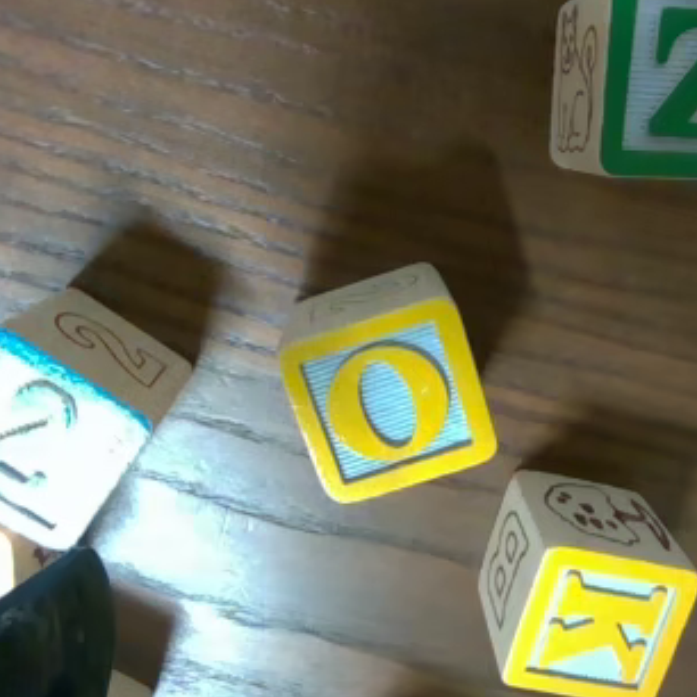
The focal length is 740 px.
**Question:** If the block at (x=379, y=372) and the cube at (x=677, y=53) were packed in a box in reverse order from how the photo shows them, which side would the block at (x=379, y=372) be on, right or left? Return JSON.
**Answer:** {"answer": "right"}

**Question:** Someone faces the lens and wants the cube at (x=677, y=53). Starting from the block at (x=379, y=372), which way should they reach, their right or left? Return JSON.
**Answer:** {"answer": "left"}

